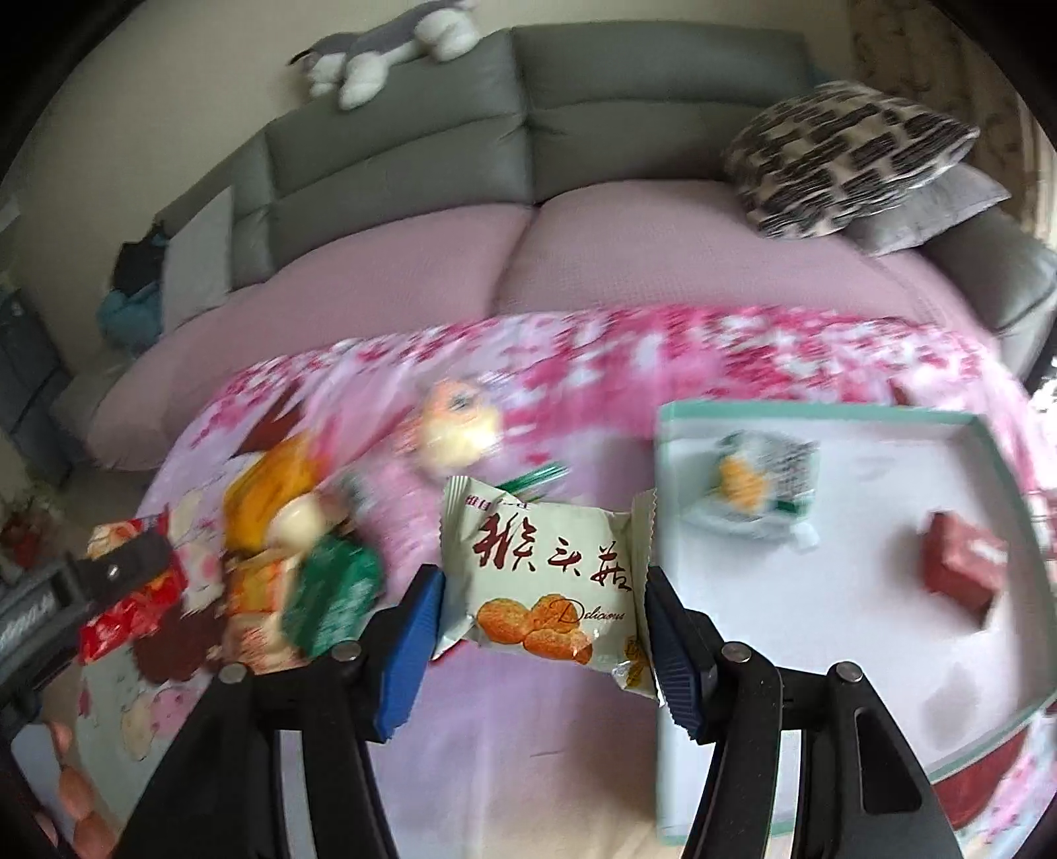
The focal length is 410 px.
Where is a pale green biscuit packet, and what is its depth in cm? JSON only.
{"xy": [547, 587], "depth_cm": 10.5}
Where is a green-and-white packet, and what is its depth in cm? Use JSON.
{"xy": [760, 496], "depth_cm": 18.4}
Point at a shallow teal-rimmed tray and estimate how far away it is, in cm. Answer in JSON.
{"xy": [858, 415], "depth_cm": 21.1}
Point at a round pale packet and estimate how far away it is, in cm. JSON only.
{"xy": [456, 430], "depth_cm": 24.0}
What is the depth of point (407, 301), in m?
0.486
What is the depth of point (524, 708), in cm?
17.0
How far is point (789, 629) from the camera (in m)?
0.163
